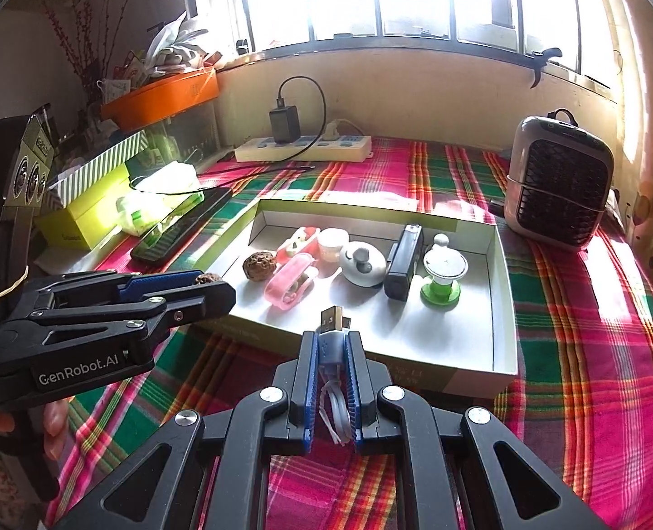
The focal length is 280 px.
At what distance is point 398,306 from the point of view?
0.678 feet

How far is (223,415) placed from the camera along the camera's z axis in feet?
0.238

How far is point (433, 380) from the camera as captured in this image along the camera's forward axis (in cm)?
14.2

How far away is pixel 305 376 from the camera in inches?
3.49

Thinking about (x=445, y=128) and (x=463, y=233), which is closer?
(x=463, y=233)

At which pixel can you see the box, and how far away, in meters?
(504, 324), 0.156 meters

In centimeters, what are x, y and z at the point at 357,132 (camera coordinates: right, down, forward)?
(6.2, -26.8, 51.7)

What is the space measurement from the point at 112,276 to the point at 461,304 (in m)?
0.248

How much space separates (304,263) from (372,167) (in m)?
0.258

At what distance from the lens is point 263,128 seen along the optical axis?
0.582 metres

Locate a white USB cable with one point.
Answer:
[332,346]

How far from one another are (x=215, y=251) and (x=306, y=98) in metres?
0.441

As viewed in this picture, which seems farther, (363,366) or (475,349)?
(475,349)

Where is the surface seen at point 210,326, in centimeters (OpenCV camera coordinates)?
(-9.0, 4.8, 20.1)

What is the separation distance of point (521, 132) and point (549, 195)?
0.221ft

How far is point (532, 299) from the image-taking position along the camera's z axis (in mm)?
194

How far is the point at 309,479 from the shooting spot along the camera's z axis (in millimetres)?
123

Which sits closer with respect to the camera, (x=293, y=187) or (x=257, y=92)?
(x=293, y=187)

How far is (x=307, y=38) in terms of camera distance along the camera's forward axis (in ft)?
1.431
